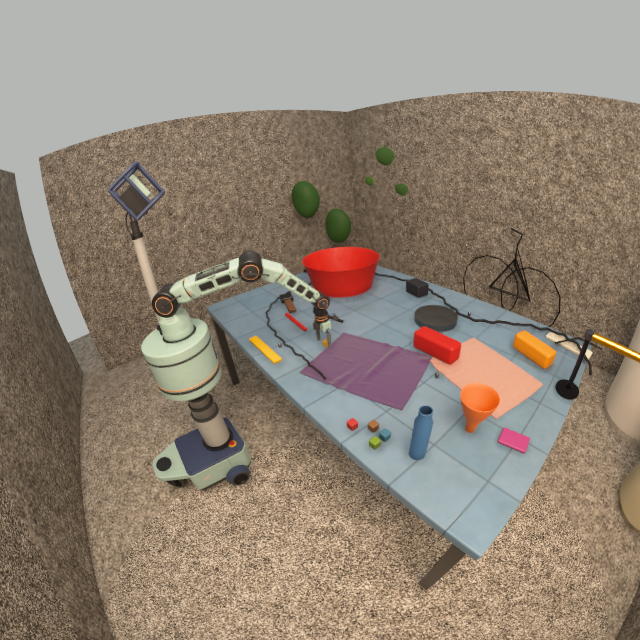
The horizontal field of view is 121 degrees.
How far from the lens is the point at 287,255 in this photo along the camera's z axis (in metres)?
3.70

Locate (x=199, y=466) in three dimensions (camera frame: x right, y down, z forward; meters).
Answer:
(-0.675, 0.821, 1.473)

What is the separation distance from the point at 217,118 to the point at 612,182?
3700 mm

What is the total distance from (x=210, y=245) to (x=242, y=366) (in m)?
1.37

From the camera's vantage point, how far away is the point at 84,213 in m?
2.13

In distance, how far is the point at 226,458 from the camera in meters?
1.53

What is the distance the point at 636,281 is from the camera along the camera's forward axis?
4.900ft

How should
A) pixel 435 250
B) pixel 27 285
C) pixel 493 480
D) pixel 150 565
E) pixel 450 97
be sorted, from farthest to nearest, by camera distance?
1. pixel 435 250
2. pixel 450 97
3. pixel 27 285
4. pixel 150 565
5. pixel 493 480

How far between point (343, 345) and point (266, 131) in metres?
2.73

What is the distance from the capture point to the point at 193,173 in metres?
2.66

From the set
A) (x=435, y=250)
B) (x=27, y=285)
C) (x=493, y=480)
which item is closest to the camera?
(x=493, y=480)

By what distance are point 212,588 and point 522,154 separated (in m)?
3.76

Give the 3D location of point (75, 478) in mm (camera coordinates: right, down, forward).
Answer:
(-1742, 1129, 1451)

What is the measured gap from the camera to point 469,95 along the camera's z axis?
2.08 m

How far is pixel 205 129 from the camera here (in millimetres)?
2532

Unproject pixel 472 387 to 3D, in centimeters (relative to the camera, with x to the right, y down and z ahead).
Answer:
(54.2, 24.0, 96.8)

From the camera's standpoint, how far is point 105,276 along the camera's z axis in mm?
2468

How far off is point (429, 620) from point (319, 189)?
13.576ft

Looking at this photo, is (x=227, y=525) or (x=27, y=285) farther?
(x=27, y=285)

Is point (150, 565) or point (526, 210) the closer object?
point (150, 565)

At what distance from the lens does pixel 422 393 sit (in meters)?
1.19

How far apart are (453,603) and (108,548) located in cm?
188.7

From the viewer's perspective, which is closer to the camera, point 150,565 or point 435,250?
point 150,565
